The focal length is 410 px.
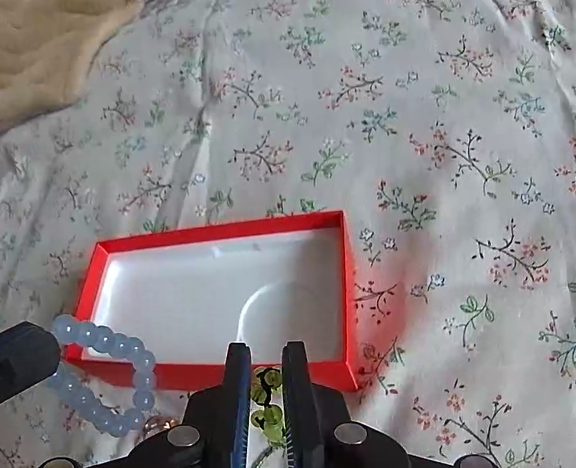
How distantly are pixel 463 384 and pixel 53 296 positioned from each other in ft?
1.124

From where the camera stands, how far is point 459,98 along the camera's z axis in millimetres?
318

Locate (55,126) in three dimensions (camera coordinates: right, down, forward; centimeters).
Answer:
(-31.3, -14.9, 47.8)

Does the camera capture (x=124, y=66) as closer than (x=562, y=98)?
No

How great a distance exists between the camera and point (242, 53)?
15.82 inches

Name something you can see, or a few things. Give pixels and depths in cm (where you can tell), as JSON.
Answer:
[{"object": "green bead bracelet", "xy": [268, 401]}, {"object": "beige blanket", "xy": [13, 0], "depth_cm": 54.7}]

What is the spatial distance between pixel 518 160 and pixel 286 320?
0.694 feet

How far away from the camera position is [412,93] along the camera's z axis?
0.337 meters

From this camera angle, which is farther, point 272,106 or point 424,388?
point 272,106

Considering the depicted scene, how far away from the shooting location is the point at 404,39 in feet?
1.172

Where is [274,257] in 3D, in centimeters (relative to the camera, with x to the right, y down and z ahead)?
(-0.9, 1.5, 25.4)

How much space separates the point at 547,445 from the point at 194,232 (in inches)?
10.07

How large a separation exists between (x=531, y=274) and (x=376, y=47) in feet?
0.843

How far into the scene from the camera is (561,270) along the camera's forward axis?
0.732 ft

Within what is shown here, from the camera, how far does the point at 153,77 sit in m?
0.431

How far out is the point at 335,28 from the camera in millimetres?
378

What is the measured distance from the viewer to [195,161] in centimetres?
36.1
